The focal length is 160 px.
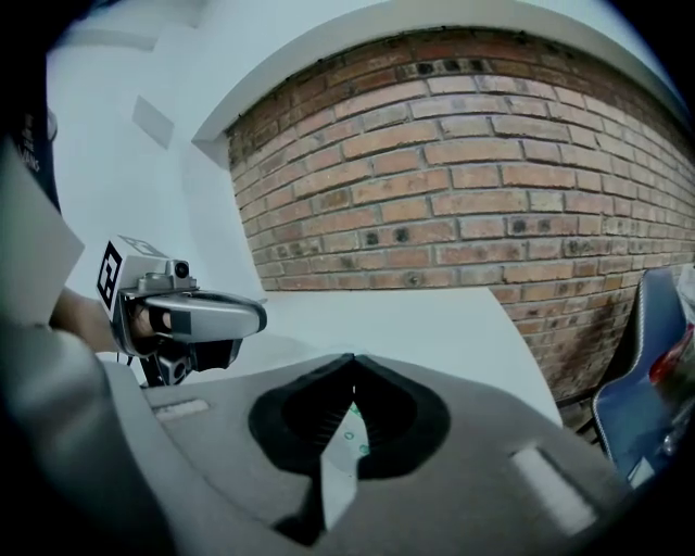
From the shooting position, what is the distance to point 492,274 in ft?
1.12

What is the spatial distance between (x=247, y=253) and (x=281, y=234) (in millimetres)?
220

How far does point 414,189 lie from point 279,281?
55.5 cm

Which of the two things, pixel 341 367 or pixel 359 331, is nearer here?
pixel 341 367

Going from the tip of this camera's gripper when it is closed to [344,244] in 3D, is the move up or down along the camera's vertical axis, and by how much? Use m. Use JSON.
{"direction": "up", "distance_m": 0.135}

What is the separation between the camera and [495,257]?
1.073ft

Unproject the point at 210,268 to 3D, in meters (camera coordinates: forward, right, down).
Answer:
(0.492, -0.512, -0.017)

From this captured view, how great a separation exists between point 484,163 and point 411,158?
0.17 meters

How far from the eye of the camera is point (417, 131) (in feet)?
0.96

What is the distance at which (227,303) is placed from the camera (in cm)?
11.9

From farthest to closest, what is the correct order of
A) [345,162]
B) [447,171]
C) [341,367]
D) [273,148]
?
1. [273,148]
2. [345,162]
3. [447,171]
4. [341,367]

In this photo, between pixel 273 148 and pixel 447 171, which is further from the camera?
pixel 273 148

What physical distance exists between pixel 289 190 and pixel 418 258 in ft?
1.41

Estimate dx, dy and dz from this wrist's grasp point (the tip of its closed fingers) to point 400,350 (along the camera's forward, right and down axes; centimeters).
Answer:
(16.4, 9.5, 8.3)

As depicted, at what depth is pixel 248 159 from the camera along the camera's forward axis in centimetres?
47.5

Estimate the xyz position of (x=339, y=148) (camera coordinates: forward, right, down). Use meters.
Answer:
(0.369, -0.030, -0.328)

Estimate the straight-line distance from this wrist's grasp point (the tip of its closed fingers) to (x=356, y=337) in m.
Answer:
0.24

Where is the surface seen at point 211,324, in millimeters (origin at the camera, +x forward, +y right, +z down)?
(104, -110, 40)

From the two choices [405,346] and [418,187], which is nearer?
[405,346]

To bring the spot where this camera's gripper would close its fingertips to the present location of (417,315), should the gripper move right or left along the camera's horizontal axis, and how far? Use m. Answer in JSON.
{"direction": "right", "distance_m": 0.155}

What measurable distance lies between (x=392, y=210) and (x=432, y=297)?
240mm

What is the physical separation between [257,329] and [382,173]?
15.92 inches

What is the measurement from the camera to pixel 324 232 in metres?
0.47

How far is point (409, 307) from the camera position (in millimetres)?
374

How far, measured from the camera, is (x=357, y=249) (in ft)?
1.48

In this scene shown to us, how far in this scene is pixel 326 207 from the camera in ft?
1.45

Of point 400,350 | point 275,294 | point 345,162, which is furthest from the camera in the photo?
point 275,294
